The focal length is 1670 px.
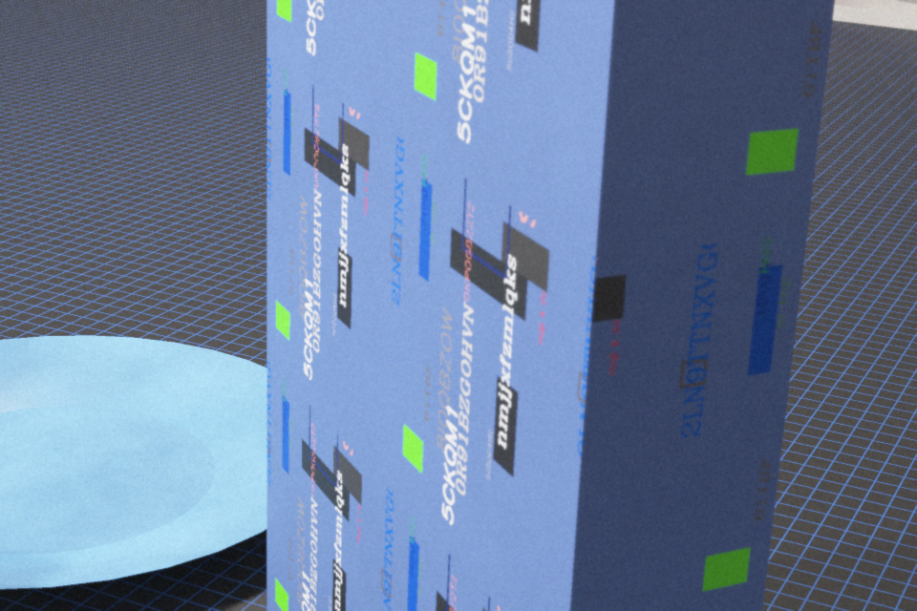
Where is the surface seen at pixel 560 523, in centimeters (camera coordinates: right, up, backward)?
(2.3, -4.8, -36.9)

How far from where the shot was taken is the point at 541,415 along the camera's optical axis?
371 mm

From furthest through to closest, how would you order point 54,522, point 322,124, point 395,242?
point 54,522, point 322,124, point 395,242

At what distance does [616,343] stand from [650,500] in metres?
0.041

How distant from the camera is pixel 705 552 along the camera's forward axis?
0.382 metres

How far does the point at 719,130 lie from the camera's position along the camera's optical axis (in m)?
0.344

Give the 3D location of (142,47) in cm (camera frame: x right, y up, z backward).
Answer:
(-28.3, 23.2, -149.5)

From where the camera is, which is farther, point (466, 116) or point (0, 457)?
point (0, 457)

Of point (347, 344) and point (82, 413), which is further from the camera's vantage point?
point (82, 413)

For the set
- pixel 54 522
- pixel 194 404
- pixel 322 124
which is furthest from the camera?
pixel 194 404

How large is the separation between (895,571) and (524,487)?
1.026ft

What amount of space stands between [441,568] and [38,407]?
367 mm

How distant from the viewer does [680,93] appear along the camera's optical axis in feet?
1.104

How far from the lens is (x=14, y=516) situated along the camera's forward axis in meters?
0.652

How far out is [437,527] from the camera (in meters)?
0.432

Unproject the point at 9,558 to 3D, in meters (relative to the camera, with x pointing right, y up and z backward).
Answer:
(-0.166, -0.094, -0.617)

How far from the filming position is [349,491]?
0.489 meters

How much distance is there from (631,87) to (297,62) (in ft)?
0.580

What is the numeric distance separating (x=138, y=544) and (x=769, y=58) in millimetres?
365

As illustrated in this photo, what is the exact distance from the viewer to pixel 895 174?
1195mm

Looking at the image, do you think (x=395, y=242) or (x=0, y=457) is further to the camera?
(x=0, y=457)

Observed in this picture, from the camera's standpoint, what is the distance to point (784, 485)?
2.345 ft

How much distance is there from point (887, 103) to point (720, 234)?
3.629 feet
